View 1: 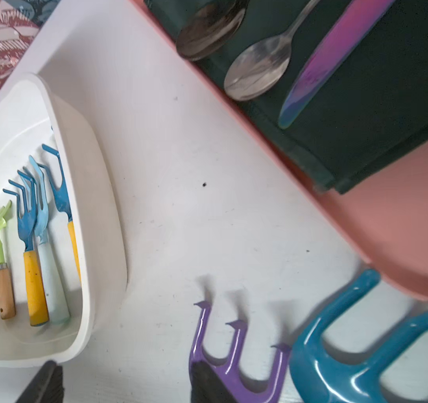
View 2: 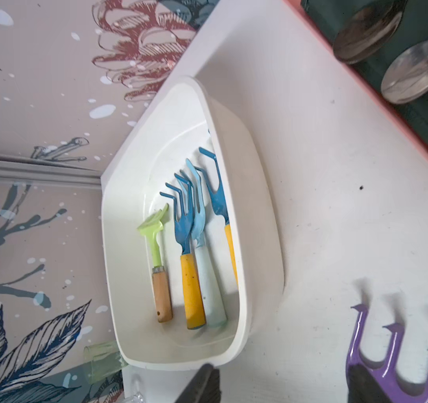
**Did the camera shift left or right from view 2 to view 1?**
right

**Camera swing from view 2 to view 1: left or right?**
right

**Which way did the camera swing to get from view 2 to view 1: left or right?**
right

